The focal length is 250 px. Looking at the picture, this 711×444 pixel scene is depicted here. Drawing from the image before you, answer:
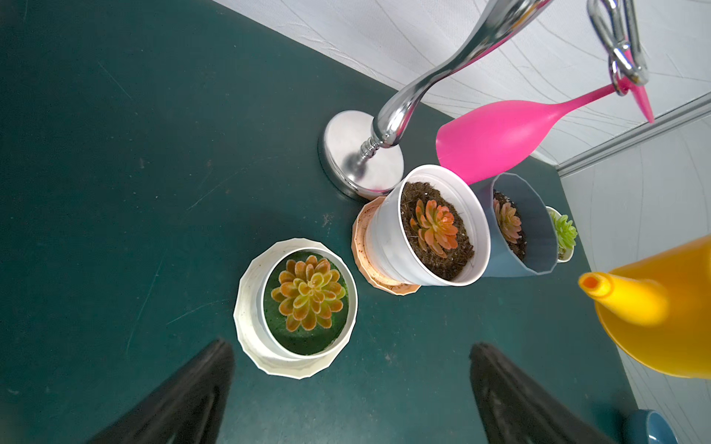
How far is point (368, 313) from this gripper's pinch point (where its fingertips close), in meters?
0.242

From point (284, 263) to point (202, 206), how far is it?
13.0 centimetres

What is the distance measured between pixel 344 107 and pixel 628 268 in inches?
15.52

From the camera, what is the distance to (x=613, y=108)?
0.564 meters

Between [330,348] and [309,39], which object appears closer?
[330,348]

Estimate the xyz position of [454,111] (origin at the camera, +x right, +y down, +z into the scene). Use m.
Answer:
(0.241, -0.226, 0.584)

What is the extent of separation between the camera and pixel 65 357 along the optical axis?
0.651 feet

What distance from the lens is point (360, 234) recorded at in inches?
13.87

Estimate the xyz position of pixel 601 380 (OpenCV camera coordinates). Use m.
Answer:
(0.500, 0.313, 0.499)

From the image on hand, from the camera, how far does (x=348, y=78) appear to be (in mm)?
463

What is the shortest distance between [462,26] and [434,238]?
14.96 inches

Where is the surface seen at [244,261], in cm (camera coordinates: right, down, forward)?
(-12.0, 5.0, 28.0)

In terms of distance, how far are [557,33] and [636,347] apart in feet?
1.559

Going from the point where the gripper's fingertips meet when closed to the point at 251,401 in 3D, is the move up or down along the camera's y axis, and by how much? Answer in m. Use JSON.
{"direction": "down", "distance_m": 0.119}

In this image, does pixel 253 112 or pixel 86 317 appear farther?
pixel 253 112

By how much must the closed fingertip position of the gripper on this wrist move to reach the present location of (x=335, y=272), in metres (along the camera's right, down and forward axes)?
(-0.016, 0.002, 0.144)

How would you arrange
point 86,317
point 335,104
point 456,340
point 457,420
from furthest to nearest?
point 335,104 > point 456,340 > point 457,420 > point 86,317

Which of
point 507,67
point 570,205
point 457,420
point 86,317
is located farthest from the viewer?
point 570,205

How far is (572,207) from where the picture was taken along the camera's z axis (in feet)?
2.385

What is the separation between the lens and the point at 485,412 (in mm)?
88

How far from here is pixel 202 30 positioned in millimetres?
357

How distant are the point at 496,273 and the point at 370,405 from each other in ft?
0.744

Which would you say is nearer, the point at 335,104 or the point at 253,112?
the point at 253,112

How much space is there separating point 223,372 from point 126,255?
0.225 metres

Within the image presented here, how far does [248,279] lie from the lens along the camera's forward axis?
25.8 cm

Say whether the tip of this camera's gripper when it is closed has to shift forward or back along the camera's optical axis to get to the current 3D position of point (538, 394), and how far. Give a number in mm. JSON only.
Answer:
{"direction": "back", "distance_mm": 26}

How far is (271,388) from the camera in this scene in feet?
0.824
